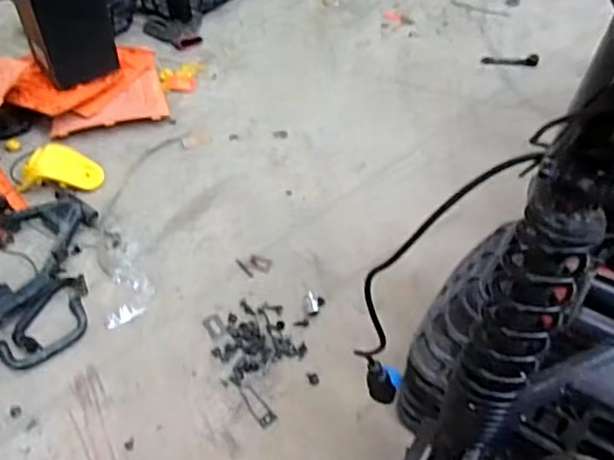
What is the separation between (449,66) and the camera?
1.42 meters

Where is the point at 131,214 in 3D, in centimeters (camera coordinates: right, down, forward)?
(-33.6, -2.9, 105.7)

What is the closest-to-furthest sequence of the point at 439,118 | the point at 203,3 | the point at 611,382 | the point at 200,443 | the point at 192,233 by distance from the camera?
the point at 611,382 < the point at 200,443 < the point at 192,233 < the point at 439,118 < the point at 203,3

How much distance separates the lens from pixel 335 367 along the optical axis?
34.42 inches

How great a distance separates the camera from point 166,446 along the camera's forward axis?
0.78m

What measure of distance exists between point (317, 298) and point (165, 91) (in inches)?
26.42

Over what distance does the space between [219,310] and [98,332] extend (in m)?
0.20

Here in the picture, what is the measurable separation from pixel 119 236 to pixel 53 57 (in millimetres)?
450

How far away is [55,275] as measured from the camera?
3.044 ft

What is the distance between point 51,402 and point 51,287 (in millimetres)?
198

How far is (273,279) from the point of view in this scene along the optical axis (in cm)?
97.6

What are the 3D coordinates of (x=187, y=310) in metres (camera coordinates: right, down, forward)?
(-0.195, 0.131, 0.922)

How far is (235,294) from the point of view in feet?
3.11

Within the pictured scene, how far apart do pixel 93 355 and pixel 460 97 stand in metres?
0.97

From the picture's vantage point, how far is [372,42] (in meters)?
1.51

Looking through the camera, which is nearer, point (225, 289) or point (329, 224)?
point (225, 289)

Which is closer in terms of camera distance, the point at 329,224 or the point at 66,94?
the point at 329,224

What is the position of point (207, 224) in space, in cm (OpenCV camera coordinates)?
(-18.8, -1.1, 105.3)

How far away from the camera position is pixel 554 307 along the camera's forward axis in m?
0.39

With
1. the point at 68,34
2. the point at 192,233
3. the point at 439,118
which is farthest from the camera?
the point at 439,118

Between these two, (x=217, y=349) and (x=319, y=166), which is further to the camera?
(x=319, y=166)

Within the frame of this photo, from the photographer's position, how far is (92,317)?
0.89m

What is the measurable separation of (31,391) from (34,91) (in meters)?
0.72
